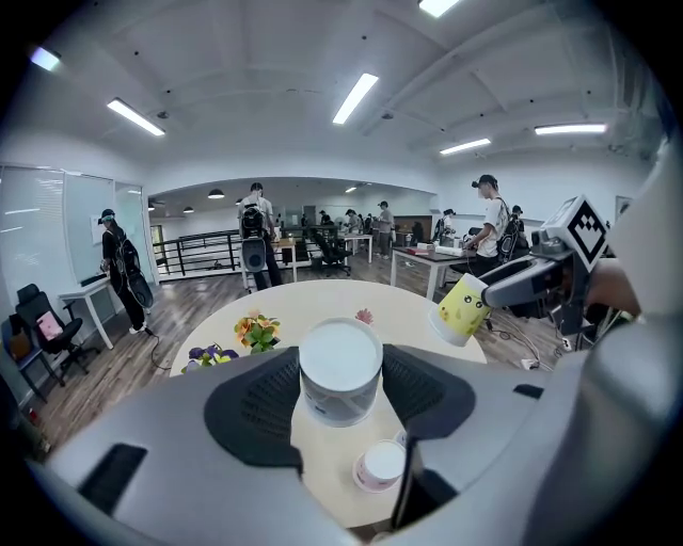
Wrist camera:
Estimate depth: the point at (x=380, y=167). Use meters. about 3.701 m
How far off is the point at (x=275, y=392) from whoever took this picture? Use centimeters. about 6.4 cm
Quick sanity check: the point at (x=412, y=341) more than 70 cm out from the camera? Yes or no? no
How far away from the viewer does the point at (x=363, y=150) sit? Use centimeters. about 340.0 cm
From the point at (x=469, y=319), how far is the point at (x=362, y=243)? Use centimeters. about 460.6 cm
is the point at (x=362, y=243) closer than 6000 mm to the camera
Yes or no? yes
